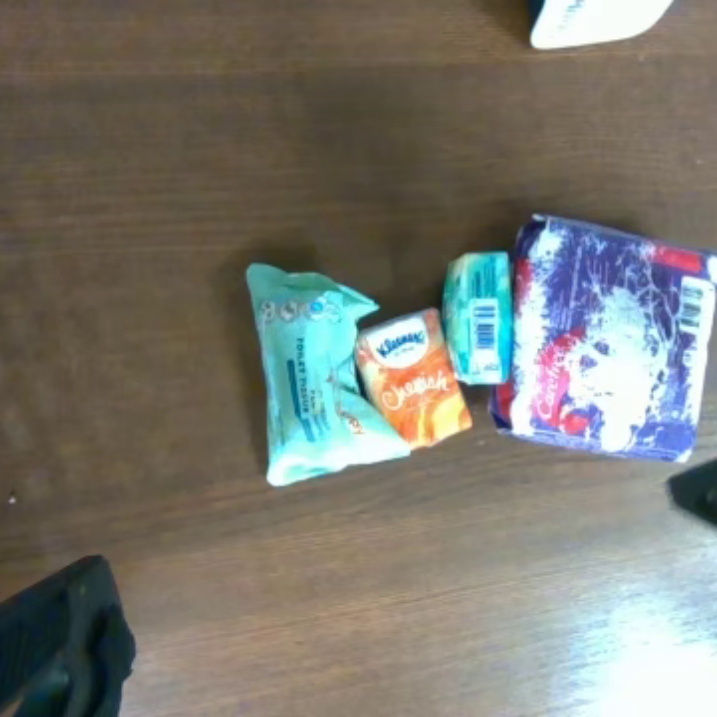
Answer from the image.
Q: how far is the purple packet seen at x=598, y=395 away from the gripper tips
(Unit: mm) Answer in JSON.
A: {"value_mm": 289}
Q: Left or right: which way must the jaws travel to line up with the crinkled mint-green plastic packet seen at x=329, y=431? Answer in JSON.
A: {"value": "left"}
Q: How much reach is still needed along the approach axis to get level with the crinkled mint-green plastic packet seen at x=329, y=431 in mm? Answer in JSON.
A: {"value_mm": 230}
